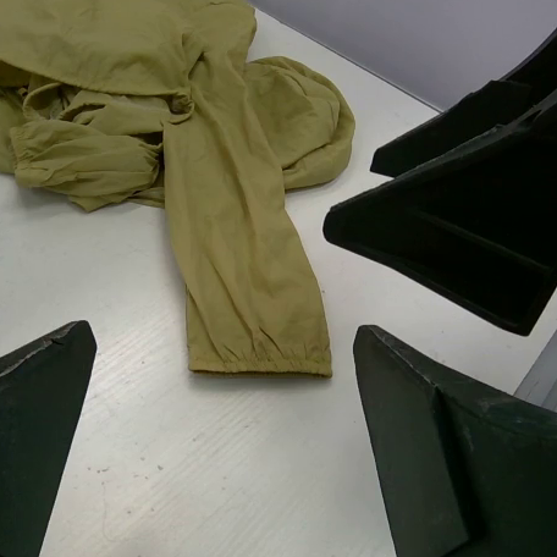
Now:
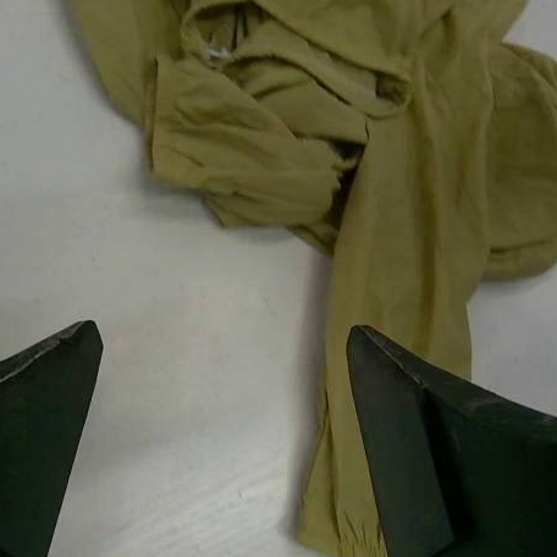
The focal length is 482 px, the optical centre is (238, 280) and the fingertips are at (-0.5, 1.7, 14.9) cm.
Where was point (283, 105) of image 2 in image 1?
[96, 123]
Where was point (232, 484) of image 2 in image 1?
[135, 356]
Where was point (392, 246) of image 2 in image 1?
[204, 182]
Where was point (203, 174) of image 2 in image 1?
[49, 172]
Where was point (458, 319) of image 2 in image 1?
[274, 212]
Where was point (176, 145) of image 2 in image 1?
[31, 166]
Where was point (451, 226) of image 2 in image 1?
[246, 161]
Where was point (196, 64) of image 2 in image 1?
[33, 122]
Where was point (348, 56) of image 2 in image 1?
[138, 93]
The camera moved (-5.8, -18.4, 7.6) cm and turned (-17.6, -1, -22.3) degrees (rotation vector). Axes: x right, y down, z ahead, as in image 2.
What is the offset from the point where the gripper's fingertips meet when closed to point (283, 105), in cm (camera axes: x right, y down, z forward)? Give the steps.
Same point in image 1: (96, 123)
Lens distortion: small
Corrected for the turn = (96, 123) rotated by (17.6, 1, 22.3) degrees = (194, -113)
Parallax in y = -113 - 105 = -218 px
Pixels from centre = -113 - 280 = -393 px
Depth = (focal length × move down - pixels from centre × move ahead) / parallax = (482 × (-18.4) - (-393) × 7.6) / (-218) = (-8868.8 - (-2986.8)) / (-218) = -5882 / (-218) = 27.0 cm
Right of the camera = (x - centre x) × depth / focal length = (283 - 238) × 27.0 / 482 = 2.5 cm
Down from the camera = (y - centre y) × depth / focal length = (105 - 280) × 27.0 / 482 = -9.8 cm
Offset = (right, down, depth) - fingertips = (2.5, -9.8, 27.0) - (-0.5, 1.7, 14.9) = (3.0, -11.5, 12.1) cm
Would the fingertips close on that exact spot? no
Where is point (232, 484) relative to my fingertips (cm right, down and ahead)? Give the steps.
Same point in image 1: (135, 356)
Lens distortion: small
Corrected for the turn = (135, 356) rotated by (17.6, 1, 22.3) degrees = (150, 167)
Parallax in y = 167 - 484 = -317 px
Pixels from centre = 167 - 280 = -113 px
Depth = (focal length × move down - pixels from centre × move ahead) / parallax = (482 × (-18.4) - (-113) × 7.6) / (-317) = (-8868.8 - (-858.8)) / (-317) = -8010 / (-317) = 25.3 cm
Right of the camera = (x - centre x) × depth / focal length = (232 - 238) × 25.3 / 482 = -0.3 cm
Down from the camera = (y - centre y) × depth / focal length = (484 - 280) × 25.3 / 482 = 10.7 cm
Offset = (right, down, depth) - fingertips = (-0.3, 10.7, 25.3) - (-0.5, 1.7, 14.9) = (0.2, 9.0, 10.4) cm
Would the fingertips close on that exact spot? no
